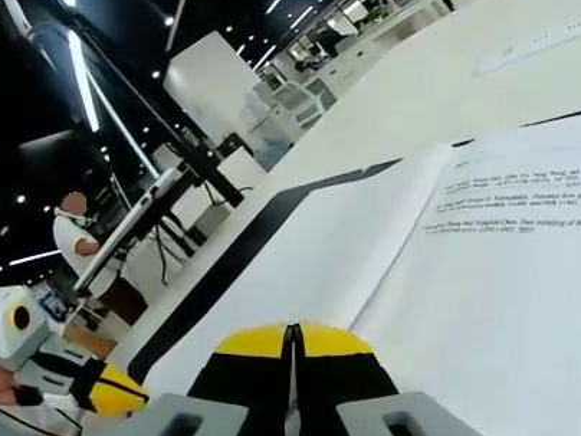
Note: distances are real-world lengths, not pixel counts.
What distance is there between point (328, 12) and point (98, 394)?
601.1cm

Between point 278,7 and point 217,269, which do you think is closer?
point 217,269

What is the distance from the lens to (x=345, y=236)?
0.20 meters

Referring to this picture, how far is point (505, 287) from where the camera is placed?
8.2 centimetres

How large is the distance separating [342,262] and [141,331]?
0.36m

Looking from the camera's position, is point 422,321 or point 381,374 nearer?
point 381,374

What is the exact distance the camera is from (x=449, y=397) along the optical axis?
0.07 meters

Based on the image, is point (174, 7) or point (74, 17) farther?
point (174, 7)

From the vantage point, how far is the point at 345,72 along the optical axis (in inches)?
96.89

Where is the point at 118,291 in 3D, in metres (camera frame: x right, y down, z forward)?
(-1.158, 0.519, 1.786)

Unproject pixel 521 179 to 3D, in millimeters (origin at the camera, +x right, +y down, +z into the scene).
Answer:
(103, -15, 106)

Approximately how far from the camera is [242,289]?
0.849 feet

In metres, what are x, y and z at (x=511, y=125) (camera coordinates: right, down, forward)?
(0.140, -0.055, 0.148)

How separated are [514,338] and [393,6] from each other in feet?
18.73

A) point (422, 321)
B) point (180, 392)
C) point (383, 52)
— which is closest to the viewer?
point (422, 321)

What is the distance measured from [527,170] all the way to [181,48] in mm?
5290

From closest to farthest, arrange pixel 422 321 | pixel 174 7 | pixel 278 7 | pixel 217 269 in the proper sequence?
1. pixel 422 321
2. pixel 217 269
3. pixel 174 7
4. pixel 278 7

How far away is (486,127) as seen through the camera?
169 mm

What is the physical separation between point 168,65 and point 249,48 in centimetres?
161.7

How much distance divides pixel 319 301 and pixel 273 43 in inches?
226.88

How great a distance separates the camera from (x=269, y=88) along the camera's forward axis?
3.66 metres

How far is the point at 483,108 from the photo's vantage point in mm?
186

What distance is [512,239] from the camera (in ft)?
0.30
